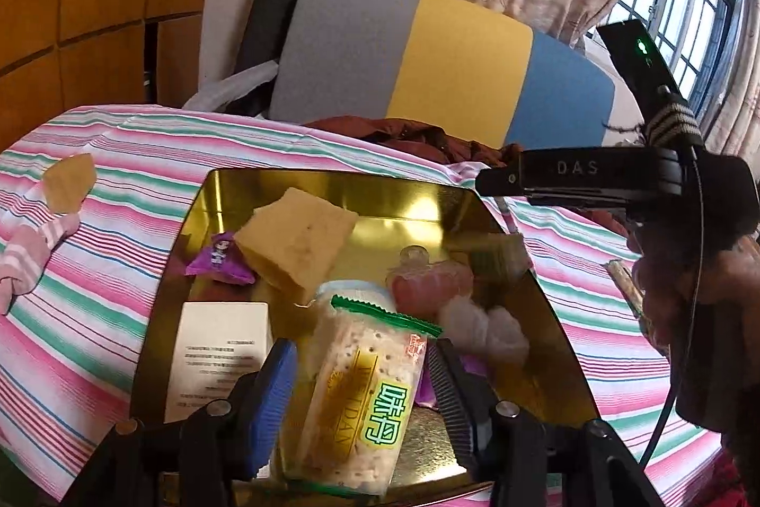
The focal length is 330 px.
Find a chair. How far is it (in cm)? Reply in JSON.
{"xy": [422, 63], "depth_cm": 80.0}
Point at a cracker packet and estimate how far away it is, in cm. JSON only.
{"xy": [363, 408], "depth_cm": 13.9}
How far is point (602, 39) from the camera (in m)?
0.847
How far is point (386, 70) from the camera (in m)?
0.826
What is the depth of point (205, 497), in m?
0.043
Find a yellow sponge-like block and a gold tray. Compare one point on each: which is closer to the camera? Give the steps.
Yellow sponge-like block: at (294, 248), depth ≈ 20.1 cm
Gold tray: at (316, 180), depth ≈ 30.4 cm
Compare the depths: 20.1 < 30.4
Closer to the camera: yellow sponge-like block
